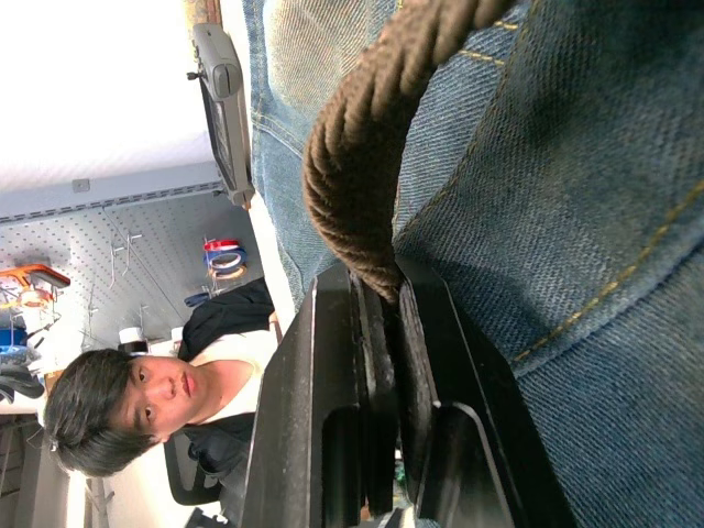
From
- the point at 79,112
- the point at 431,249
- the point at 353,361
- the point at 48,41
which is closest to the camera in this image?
the point at 353,361

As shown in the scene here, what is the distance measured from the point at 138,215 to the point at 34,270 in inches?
10.23

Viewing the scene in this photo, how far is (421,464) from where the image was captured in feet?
0.199

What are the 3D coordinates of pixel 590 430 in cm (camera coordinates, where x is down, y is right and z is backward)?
(3.2, 4.5, -8.1)

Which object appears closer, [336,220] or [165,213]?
[336,220]

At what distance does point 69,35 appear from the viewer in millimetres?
619

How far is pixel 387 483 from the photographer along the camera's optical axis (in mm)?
63

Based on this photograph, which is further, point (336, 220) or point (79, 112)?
point (79, 112)

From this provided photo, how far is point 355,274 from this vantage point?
0.076 m

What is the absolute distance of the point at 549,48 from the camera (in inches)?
2.76

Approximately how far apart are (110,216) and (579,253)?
3.096 feet

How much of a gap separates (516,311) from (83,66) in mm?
809

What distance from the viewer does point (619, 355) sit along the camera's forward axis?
0.074 meters

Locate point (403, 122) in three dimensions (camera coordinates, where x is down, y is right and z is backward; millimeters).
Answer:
(-20, 8, -63)

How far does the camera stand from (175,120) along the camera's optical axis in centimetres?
84.7

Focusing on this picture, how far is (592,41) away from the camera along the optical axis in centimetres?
6.5

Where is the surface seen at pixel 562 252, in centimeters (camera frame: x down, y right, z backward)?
(-0.1, 3.9, -8.0)

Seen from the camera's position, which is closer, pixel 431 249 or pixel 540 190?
pixel 540 190

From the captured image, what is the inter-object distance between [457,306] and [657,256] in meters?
0.031

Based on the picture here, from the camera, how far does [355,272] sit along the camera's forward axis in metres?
0.076

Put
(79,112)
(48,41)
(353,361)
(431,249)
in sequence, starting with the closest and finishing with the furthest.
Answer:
(353,361)
(431,249)
(48,41)
(79,112)

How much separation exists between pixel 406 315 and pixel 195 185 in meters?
0.872

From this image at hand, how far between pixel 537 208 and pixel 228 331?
92.7 cm
